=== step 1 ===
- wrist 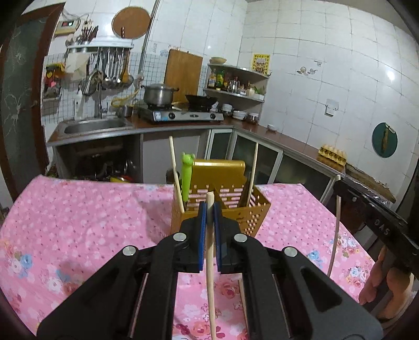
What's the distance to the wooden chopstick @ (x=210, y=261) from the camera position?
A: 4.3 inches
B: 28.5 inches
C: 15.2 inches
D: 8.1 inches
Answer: A
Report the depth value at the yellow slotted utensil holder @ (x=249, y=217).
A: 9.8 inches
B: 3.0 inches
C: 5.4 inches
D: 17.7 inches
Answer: A
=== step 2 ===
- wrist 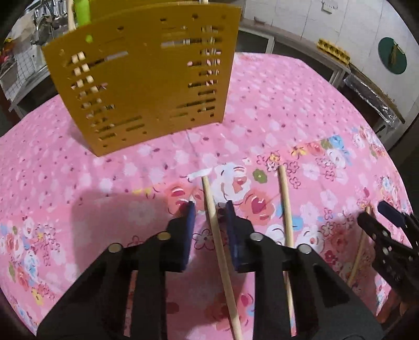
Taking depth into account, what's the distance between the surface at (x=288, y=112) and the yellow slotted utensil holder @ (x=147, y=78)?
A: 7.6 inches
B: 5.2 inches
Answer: A
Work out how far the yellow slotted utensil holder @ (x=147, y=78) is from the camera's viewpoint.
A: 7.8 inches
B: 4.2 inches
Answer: B
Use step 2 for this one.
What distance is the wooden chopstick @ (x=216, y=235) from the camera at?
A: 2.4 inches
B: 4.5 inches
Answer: B
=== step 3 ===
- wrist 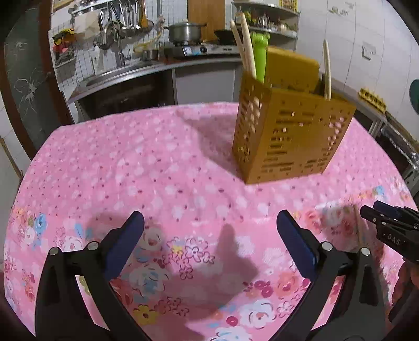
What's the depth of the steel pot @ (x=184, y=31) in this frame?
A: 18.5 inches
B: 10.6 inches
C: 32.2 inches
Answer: C
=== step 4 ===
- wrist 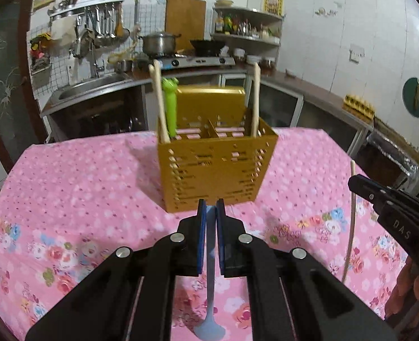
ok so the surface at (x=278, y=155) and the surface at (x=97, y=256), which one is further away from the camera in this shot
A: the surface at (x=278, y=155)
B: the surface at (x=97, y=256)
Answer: A
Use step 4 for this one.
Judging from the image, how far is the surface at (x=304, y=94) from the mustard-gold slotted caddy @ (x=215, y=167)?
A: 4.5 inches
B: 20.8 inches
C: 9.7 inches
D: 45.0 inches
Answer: D
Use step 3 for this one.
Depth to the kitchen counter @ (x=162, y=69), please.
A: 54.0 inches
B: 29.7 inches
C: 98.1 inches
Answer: B
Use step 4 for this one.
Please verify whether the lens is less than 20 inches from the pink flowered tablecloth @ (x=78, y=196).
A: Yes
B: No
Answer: A
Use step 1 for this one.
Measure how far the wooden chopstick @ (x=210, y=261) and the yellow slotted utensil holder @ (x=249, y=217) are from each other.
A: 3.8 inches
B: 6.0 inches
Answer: B
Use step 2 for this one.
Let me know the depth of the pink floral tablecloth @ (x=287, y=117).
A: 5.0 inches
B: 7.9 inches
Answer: B
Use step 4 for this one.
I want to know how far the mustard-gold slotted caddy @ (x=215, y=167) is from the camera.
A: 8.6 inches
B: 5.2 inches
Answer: A
